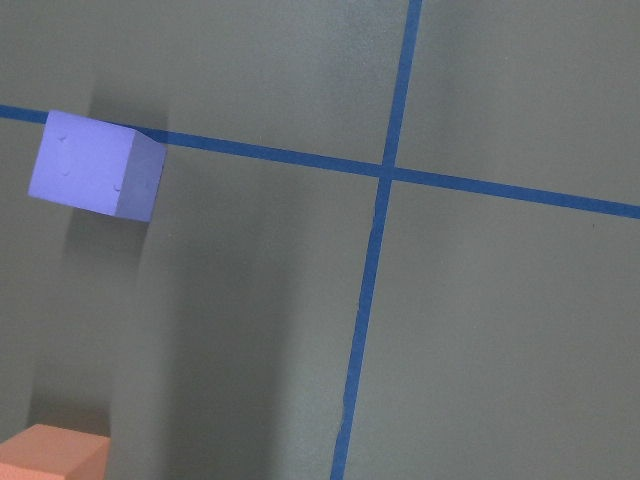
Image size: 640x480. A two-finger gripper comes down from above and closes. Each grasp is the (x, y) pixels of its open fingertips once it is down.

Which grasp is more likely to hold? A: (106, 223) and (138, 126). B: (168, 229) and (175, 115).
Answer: A

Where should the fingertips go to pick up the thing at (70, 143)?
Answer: [[85, 112], [107, 225]]

